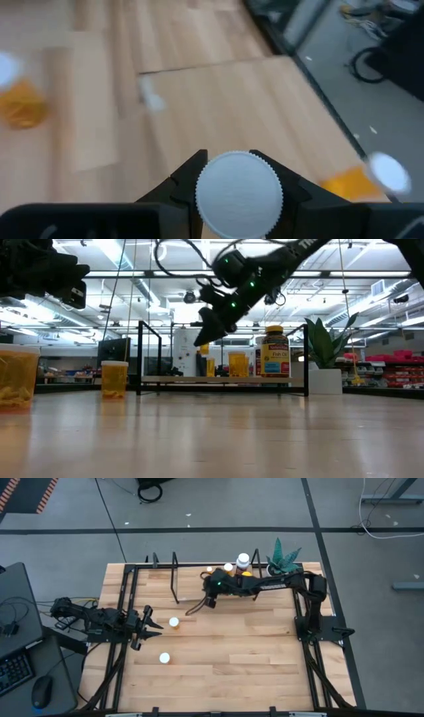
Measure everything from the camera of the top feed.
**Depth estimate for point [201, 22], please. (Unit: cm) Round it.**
~37cm

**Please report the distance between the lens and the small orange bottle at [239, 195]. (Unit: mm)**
~64mm

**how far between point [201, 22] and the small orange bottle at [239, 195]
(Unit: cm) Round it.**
~36cm

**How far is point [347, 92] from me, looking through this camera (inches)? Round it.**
~61in

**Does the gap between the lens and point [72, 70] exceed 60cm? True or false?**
false

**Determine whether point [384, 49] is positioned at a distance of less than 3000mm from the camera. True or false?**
true

